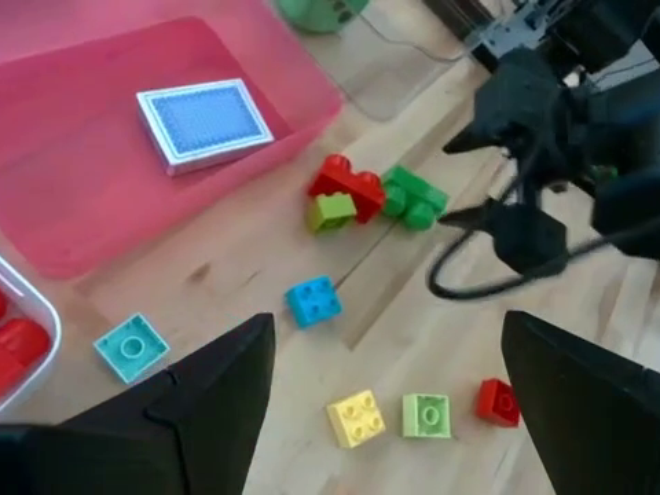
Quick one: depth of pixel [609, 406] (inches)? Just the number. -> 2.6
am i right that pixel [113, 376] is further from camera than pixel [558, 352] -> yes
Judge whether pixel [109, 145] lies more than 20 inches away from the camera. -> no
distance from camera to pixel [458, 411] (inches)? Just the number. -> 15.0
